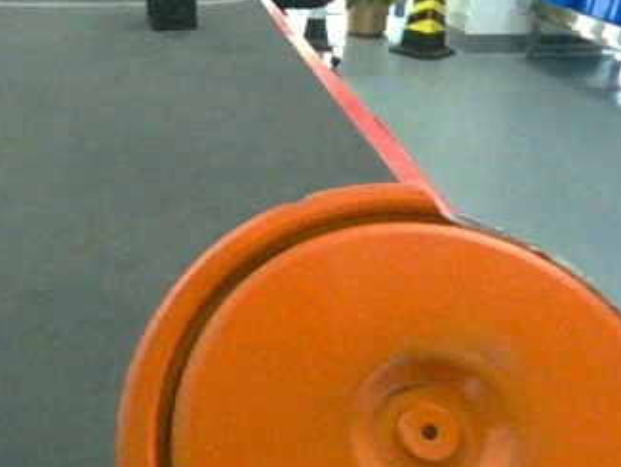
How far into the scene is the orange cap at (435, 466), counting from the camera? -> 2.5in
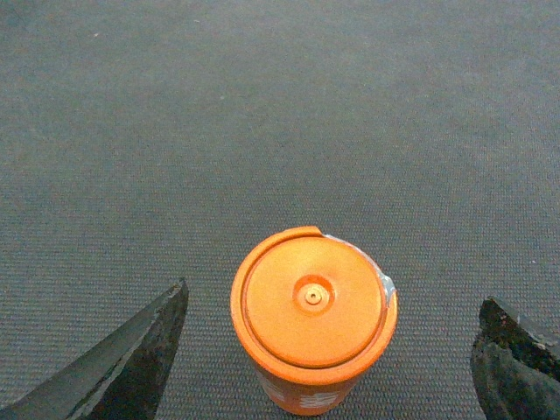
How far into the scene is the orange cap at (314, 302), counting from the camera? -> 3.7in
